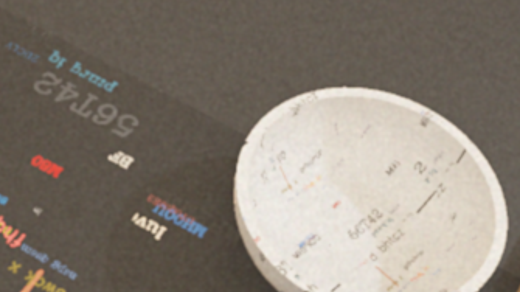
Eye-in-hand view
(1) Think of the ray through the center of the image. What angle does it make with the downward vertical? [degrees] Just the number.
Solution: 39
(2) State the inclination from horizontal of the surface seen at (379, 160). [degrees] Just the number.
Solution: 45
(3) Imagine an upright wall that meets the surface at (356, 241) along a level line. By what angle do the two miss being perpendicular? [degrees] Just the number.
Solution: 0
